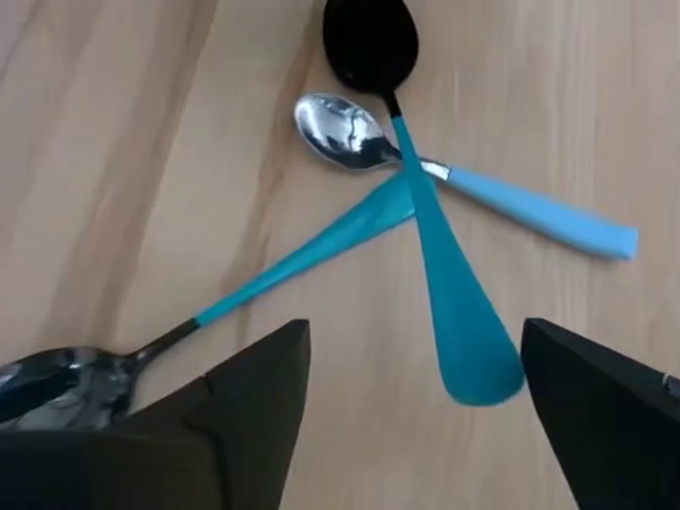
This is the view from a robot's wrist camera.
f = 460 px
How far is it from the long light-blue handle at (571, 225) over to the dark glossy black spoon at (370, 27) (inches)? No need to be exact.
5 inches.
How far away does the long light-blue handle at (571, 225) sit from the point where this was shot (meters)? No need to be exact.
0.20 meters.
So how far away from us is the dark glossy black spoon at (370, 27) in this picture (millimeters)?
205 millimeters.
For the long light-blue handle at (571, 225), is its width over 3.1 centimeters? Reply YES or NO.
NO.
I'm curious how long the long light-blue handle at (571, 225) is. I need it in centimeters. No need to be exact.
9 centimeters.
